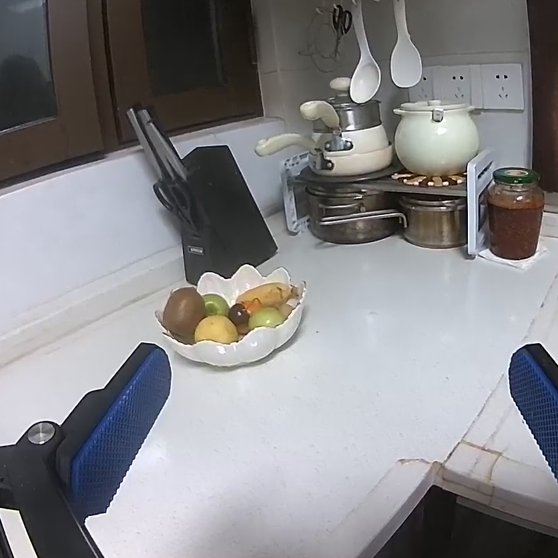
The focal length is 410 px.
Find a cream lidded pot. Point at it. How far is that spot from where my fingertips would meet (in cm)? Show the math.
Where the fingertips would meet: at (339, 336), depth ≈ 13.1 cm
Cream lidded pot: at (436, 137), depth ≈ 68.2 cm
Forward = object depth − fingertip depth = 68.2 − 13.1 = 55.1 cm
Right of the fingertips ≈ 16.7 cm
Down from the fingertips ≈ -19.2 cm
Total distance = √(forward² + right² + down²) = √(55.1² + 16.7² + (-19.2)²) = 60.7 cm
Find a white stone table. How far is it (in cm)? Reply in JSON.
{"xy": [378, 344], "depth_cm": 49.6}
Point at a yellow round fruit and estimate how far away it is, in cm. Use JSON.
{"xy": [215, 329], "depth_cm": 45.6}
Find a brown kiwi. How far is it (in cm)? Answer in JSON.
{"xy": [183, 309], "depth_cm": 47.2}
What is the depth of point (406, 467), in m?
0.313
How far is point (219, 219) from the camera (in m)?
0.661
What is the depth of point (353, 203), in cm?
77.7
